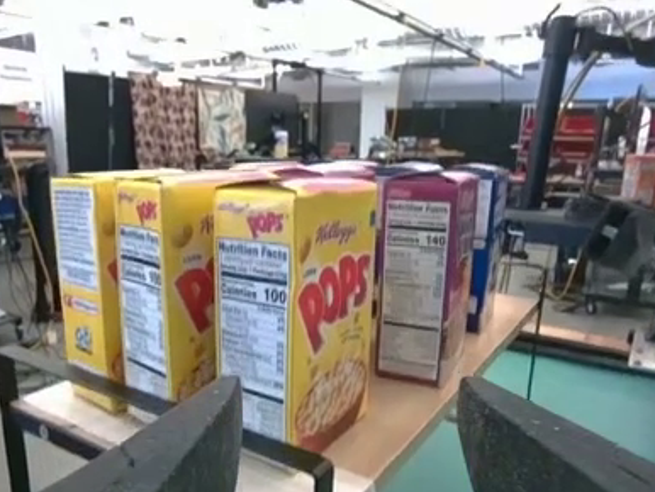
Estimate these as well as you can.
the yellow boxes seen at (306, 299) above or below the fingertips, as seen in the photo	above
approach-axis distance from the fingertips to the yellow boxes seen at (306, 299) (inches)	5
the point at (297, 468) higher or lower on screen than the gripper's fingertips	lower
